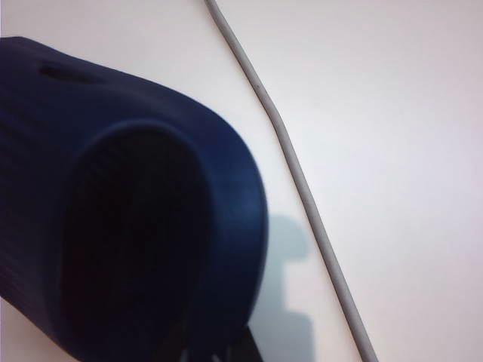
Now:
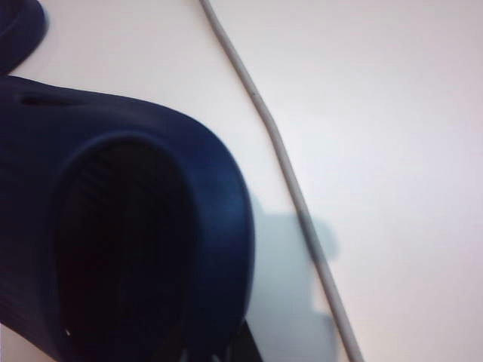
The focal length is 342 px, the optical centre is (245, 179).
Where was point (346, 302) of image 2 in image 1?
[355, 300]
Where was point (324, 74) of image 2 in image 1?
[329, 67]
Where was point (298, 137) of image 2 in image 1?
[304, 131]
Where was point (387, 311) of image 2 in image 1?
[396, 309]
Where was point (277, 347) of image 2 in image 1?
[285, 346]
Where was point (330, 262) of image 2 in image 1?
[339, 259]
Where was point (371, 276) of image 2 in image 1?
[380, 273]
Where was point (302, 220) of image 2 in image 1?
[309, 216]
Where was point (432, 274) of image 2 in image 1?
[440, 271]
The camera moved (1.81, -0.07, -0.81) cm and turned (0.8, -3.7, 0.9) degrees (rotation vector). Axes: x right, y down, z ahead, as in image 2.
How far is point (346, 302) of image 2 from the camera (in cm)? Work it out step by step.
Same point in image 1: (355, 300)
Lens distortion: small
With the camera's turn undone = (355, 300) rotated by (-0.8, 3.7, -0.9) degrees = (383, 306)
Parallax in x = 383 - 346 = 37 px
Pixels from centre = 383 - 245 = 138 px
Depth = (focal length * move right - pixels from centre * move ahead) / parallax = (342 * 1.81 - 138 * (-0.81)) / 37 = (619.02 - (-111.78)) / 37 = 730.8 / 37 = 19.8 cm
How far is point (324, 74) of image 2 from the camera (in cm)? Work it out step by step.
Same point in image 1: (329, 67)
Lens distortion: small
With the camera's turn undone = (329, 67) rotated by (-0.8, 3.7, -0.9) degrees = (351, 69)
Parallax in x = 351 - 324 = 27 px
Pixels from centre = 351 - 245 = 106 px
Depth = (focal length * move right - pixels from centre * move ahead) / parallax = (342 * 1.81 - 106 * (-0.81)) / 27 = (619.02 - (-85.86)) / 27 = 704.88 / 27 = 26.1 cm
